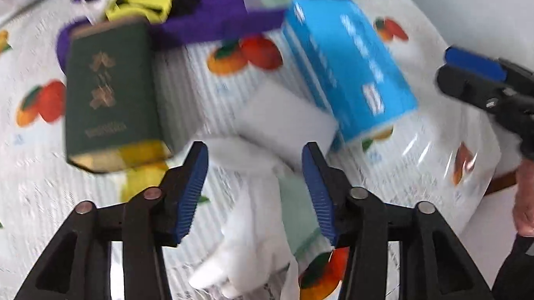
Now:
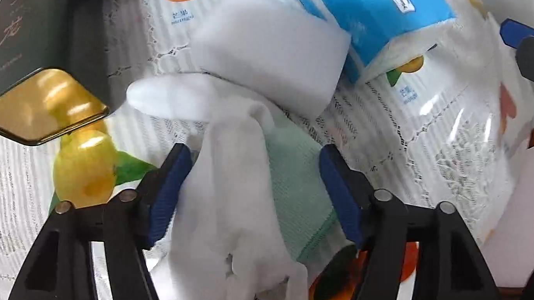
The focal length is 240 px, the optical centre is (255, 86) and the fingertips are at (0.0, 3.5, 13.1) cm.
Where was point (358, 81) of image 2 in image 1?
[340, 148]
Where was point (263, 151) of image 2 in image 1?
[278, 193]
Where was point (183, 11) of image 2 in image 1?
[224, 85]
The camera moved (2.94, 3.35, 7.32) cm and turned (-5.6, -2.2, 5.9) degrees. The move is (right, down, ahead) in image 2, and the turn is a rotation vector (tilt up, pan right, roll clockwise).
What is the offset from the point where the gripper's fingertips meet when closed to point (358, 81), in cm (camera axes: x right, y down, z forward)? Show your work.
Same point in image 1: (340, 148)
Lens distortion: too large to triangulate
Depth by eye: about 14.2 cm
Right of the camera: about 6.5 cm
Down from the camera: about -0.4 cm
From the fingertips = (right, down, depth) - fingertips = (6.5, -0.4, 14.2) - (0.0, 3.5, 13.1) = (6.5, -3.9, 1.1) cm
Between the fingers? no
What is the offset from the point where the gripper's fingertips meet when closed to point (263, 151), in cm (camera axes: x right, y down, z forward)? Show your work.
Same point in image 1: (278, 193)
Lens distortion: too large to triangulate
Depth by eye: about 10.5 cm
Right of the camera = (x - centre x) * depth / focal length = (263 - 255) * 10.5 / 240 = 0.3 cm
Down from the camera = (y - centre y) * depth / focal length = (151 - 86) * 10.5 / 240 = 2.8 cm
From the fingertips = (right, down, depth) - fingertips = (0.3, 2.8, 10.5) - (0.0, 3.5, 13.1) = (0.3, -0.7, -2.6) cm
Between the fingers? maybe
